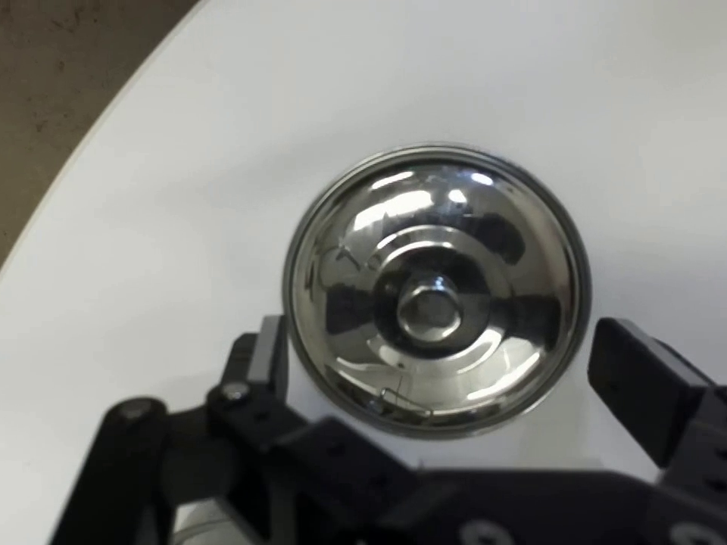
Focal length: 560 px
camera depth of the lid near (438, 273)	0.178 meters.
measured depth of pixel (266, 146)	0.182 meters.
pixel (345, 230) z distance from camera	0.180 meters.
depth of the table near (151, 265)	0.193 meters.
depth excess of pixel (610, 66) over pixel (628, 403)	0.026 meters.
